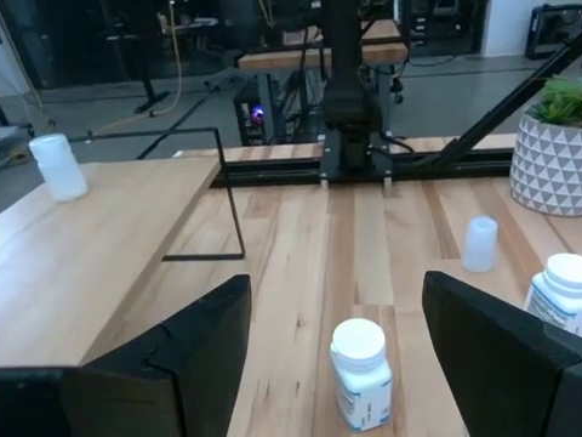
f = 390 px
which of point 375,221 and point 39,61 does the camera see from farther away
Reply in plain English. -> Depth comparison of point 375,221 and point 39,61: the farther is point 39,61.
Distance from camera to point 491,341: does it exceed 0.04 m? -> yes
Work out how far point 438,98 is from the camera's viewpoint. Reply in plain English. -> The distance from the camera to point 438,98 is 3.57 m.
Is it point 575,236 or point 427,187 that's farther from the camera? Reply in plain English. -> Measured from the camera, the farther of point 575,236 and point 427,187 is point 427,187.
